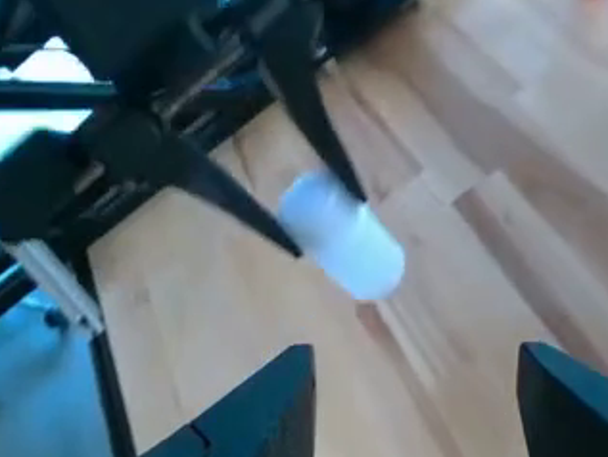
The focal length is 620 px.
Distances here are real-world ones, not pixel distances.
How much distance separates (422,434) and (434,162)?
212 millimetres

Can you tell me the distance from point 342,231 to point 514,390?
0.622ft

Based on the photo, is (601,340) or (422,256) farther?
(422,256)

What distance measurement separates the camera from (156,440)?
0.494 m

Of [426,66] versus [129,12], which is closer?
[129,12]

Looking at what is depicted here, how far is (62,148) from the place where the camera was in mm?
219

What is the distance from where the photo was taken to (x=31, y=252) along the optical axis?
0.583 m

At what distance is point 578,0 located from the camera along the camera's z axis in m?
0.492

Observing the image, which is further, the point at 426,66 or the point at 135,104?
the point at 426,66

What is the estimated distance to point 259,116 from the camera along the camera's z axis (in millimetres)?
619

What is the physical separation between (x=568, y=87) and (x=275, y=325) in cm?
28.9

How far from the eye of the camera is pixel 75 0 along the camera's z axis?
0.208 m

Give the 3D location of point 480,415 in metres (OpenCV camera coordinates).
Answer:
(0.111, 0.118, 0.375)

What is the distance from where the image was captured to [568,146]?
0.433 meters

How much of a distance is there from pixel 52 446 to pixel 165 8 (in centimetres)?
169.7

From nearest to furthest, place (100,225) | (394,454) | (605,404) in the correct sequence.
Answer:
(605,404) → (394,454) → (100,225)

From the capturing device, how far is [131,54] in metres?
0.214

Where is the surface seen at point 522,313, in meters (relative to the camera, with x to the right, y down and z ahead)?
(0.144, 0.056, 0.392)

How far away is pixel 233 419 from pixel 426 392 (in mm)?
348

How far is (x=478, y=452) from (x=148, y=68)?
28.9 centimetres

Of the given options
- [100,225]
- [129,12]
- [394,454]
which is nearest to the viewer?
[129,12]

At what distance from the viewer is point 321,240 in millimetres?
261

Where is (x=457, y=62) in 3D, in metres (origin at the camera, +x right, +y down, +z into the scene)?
(0.132, -0.141, 0.526)
